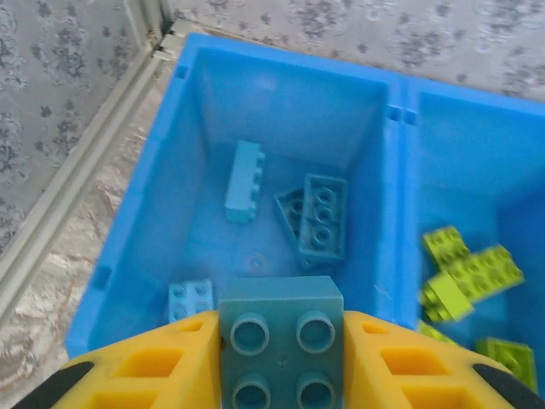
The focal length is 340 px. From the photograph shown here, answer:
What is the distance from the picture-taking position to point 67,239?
0.920 ft

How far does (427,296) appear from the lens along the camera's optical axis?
253 millimetres

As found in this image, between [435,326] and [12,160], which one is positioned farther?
[12,160]

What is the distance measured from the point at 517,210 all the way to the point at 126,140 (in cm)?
36.9

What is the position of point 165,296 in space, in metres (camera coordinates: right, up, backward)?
(-0.084, -0.069, -0.252)

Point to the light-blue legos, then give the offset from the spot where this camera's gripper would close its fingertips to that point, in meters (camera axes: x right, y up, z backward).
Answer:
(317,215), offset (0.029, 0.027, -0.160)

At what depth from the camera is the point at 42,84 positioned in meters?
0.30

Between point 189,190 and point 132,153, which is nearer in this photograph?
point 189,190

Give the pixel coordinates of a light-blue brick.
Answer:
(281, 319)

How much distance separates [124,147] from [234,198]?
0.14m

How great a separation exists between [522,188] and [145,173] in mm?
308

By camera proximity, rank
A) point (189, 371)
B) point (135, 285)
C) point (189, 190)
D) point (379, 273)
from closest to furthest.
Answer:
point (189, 371) < point (379, 273) < point (135, 285) < point (189, 190)

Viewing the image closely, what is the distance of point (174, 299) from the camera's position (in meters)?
0.24

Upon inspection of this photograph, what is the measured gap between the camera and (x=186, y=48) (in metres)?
0.23

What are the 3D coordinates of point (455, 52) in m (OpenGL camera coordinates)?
(0.188, 0.161, -0.348)

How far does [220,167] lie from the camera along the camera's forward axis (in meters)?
0.31

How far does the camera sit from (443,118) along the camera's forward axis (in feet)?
0.80

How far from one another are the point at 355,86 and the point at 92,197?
0.24 metres

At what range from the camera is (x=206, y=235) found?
0.29 m
